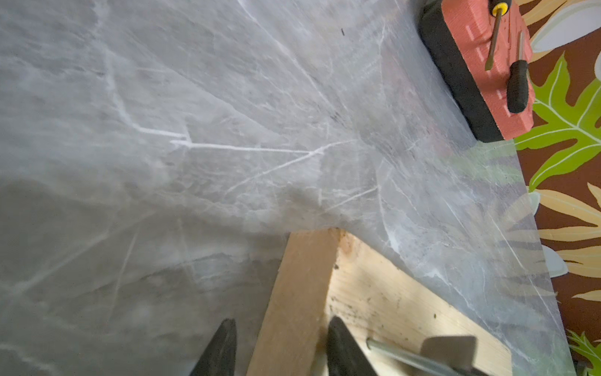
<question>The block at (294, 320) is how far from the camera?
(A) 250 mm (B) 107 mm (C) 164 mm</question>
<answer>B</answer>
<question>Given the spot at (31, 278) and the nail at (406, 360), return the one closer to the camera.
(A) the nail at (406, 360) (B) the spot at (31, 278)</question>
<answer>B</answer>
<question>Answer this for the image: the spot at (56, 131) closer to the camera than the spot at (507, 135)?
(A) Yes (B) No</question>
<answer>A</answer>
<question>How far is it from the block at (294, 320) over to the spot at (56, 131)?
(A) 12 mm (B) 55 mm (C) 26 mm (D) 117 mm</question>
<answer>D</answer>
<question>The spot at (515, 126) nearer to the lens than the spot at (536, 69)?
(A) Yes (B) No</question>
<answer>A</answer>
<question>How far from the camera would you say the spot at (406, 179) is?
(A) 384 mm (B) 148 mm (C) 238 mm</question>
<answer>C</answer>
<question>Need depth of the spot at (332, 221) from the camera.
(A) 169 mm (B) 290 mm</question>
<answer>A</answer>
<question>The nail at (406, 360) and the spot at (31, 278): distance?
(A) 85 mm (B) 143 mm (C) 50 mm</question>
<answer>B</answer>
